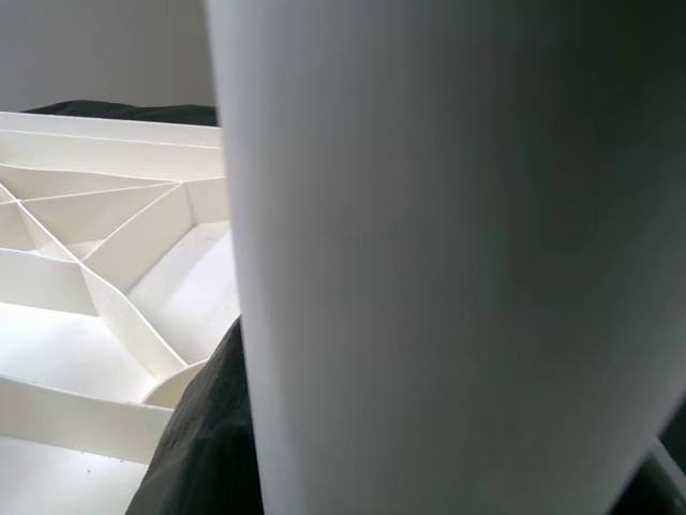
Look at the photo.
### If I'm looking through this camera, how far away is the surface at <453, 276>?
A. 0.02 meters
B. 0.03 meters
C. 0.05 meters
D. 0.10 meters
C

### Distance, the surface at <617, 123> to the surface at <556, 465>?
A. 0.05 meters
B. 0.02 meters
A

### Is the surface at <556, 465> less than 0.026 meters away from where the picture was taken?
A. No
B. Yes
A

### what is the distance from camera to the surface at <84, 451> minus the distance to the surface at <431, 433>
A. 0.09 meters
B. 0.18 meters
A

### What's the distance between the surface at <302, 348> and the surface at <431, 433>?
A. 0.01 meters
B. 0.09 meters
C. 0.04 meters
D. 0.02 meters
D

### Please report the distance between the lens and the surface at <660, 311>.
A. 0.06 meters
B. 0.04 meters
A

